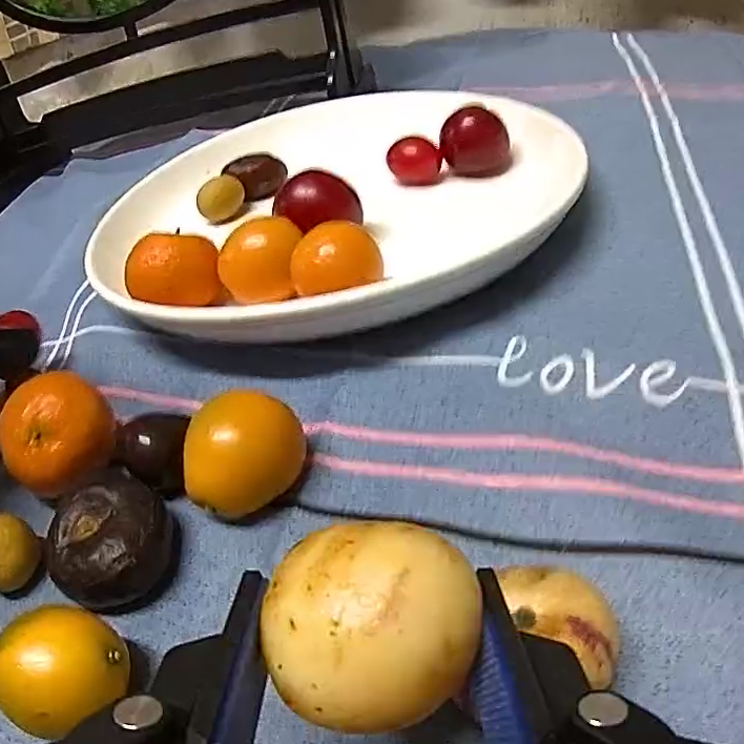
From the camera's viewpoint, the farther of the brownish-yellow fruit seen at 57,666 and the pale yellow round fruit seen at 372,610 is the brownish-yellow fruit.
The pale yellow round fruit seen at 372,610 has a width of 35 mm.
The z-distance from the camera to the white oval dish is 383 mm.
